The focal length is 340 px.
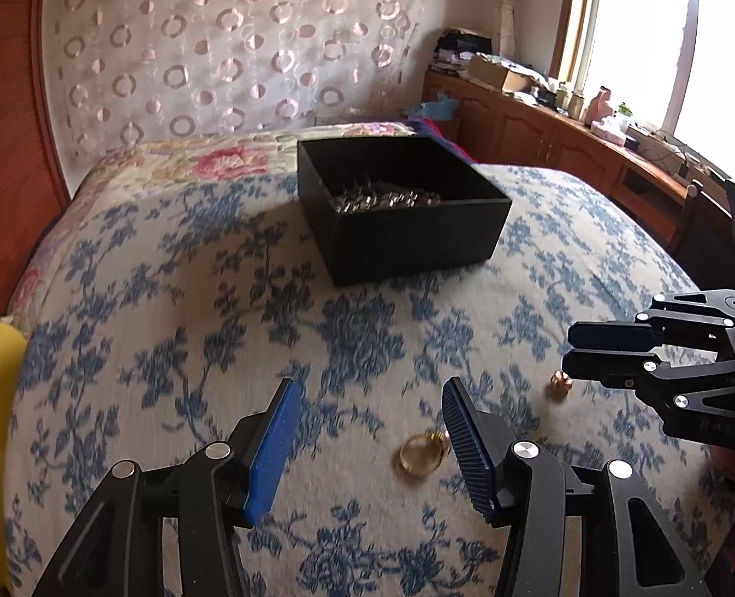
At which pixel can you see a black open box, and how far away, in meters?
(416,224), 0.199 meters

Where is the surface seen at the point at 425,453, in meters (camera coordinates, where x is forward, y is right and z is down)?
(0.144, 0.027, 0.072)

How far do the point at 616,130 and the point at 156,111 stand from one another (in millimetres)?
2402

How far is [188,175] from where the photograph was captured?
94.8cm

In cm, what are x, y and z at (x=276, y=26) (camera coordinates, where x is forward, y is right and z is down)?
(139.9, -52.8, -155.2)

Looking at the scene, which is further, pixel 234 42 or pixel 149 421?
pixel 234 42

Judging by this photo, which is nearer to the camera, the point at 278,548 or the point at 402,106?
the point at 278,548

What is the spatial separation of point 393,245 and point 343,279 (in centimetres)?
3.8

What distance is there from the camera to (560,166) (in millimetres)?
1268

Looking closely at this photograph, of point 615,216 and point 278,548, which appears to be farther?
point 615,216

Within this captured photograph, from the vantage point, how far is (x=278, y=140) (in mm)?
1182

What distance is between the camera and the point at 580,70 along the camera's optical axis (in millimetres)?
1367

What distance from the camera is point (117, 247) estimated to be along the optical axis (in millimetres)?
230

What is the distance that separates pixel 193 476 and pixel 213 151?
130.4 centimetres

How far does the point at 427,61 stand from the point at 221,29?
134.5 centimetres

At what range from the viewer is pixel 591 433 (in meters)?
0.152

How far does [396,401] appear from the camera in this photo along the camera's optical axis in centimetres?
16.4

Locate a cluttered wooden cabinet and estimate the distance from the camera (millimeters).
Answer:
(546, 126), 1262 millimeters

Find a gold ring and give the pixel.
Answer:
(421,455)

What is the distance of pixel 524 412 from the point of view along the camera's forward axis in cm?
16.2
